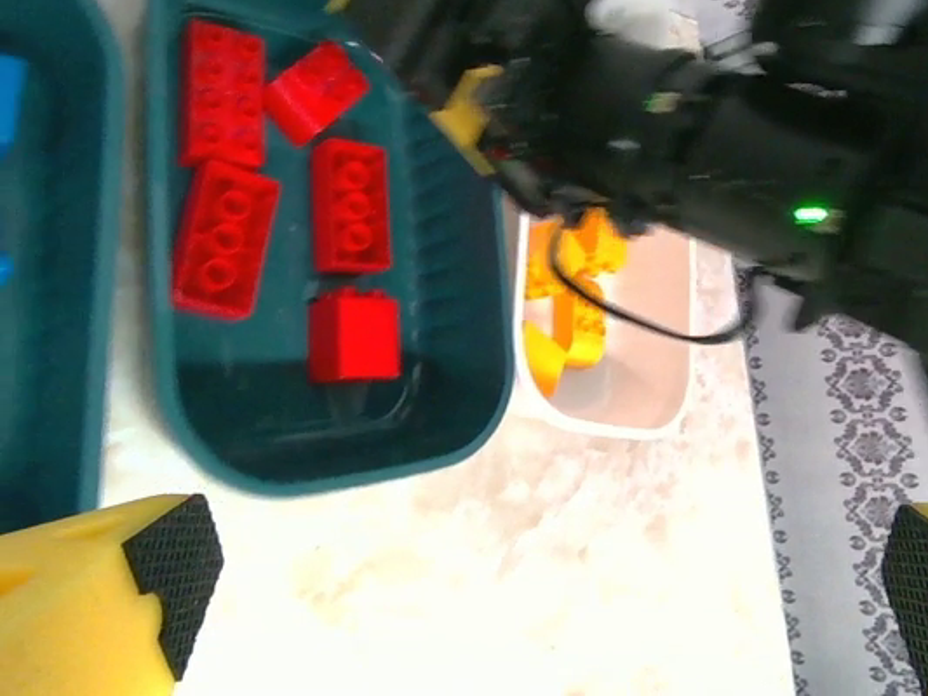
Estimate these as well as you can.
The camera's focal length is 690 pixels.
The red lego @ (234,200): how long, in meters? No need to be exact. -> 0.07 m
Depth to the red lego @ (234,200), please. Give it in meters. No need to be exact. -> 0.30 m
